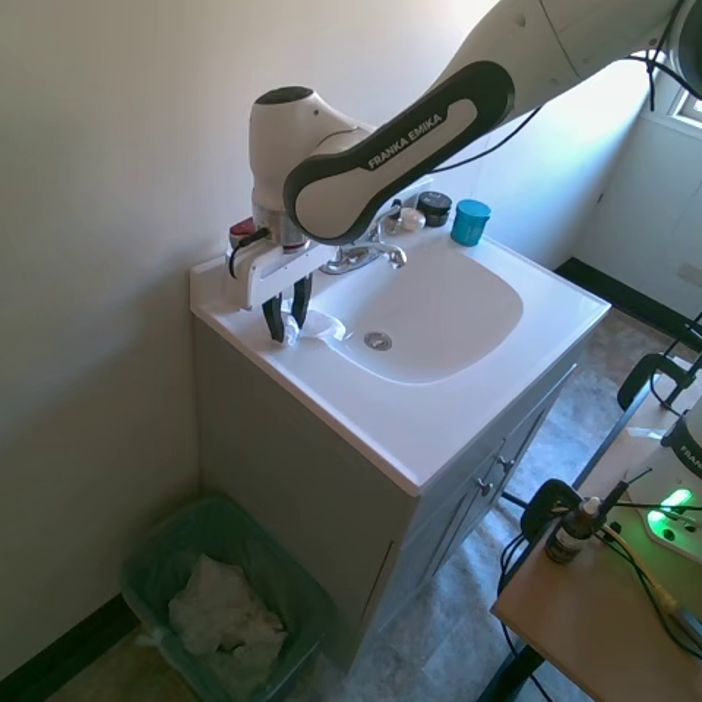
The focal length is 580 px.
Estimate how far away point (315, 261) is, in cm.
83.4
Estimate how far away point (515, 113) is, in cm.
55.1
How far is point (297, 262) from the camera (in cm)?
80.2
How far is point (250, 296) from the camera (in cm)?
75.2
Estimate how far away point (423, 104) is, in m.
0.540
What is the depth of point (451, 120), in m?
0.540
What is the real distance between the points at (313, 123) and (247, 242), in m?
0.163
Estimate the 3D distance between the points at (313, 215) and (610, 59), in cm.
31.3
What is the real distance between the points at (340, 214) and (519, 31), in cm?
23.1
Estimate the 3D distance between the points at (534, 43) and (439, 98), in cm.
9.4
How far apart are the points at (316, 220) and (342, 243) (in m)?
0.043
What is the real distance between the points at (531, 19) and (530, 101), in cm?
6.8
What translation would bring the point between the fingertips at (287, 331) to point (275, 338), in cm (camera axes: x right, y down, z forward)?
-1.5, 1.2, -2.5
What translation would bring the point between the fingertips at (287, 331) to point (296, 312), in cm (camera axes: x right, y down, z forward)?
1.3, -3.0, 0.3
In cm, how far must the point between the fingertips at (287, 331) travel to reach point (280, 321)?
5.1
